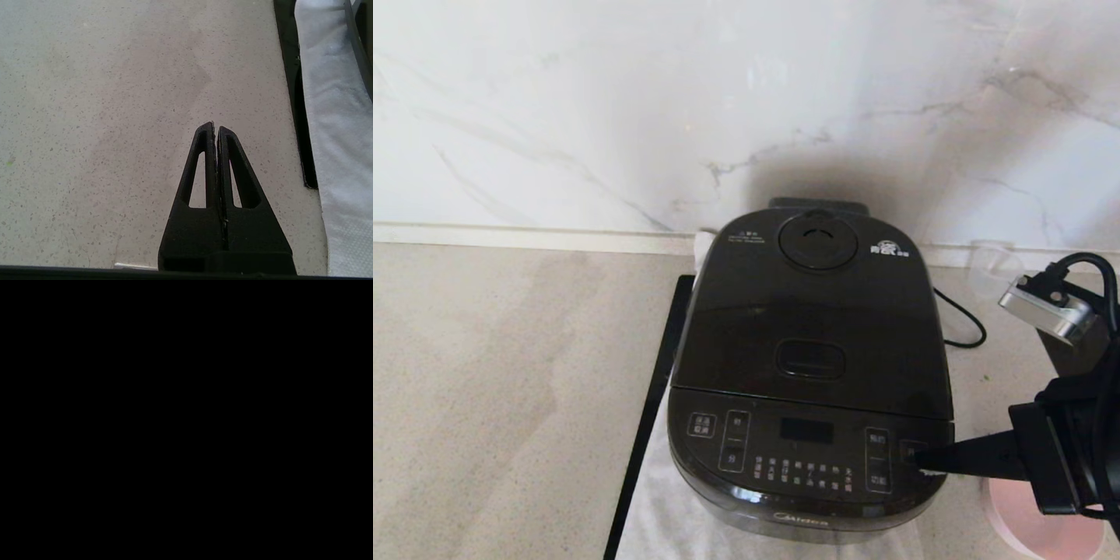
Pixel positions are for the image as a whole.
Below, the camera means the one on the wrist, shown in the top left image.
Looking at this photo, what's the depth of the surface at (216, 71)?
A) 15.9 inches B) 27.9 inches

A

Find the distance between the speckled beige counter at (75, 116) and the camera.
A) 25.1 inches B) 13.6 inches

B

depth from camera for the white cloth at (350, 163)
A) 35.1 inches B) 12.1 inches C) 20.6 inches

B

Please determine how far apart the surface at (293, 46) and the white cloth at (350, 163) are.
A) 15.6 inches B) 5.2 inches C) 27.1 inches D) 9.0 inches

D

